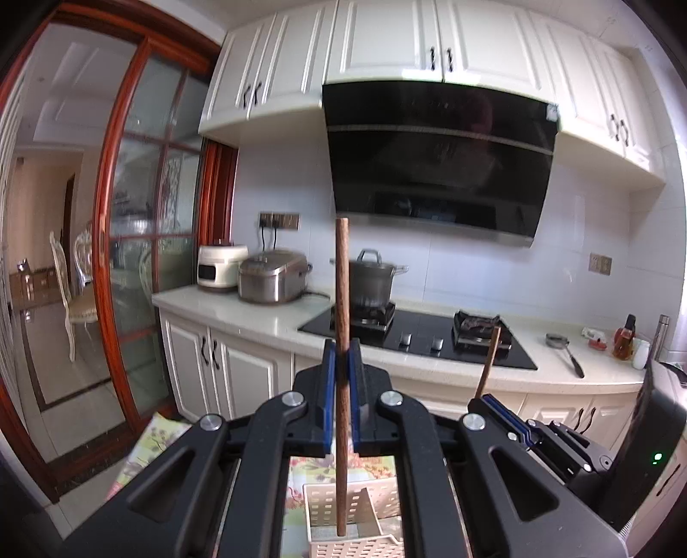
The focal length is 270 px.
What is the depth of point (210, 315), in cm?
91.3
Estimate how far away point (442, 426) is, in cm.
7.0
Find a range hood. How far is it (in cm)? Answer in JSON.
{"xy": [463, 156], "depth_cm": 83.8}
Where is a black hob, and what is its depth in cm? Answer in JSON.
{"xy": [425, 328], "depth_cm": 95.9}
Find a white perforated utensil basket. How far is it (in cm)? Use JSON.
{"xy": [368, 506], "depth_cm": 22.5}
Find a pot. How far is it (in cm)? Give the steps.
Location: (370, 276)
Edges: (378, 252), (378, 307)
Span in pixels = 307 − 252 = 55 px
Real span ≈ 20.5 cm
Distance from the camera = focal length × real span ÷ span in pixels = 270 × 20.5 ÷ 55 = 100.6 cm
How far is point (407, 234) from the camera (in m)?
1.206
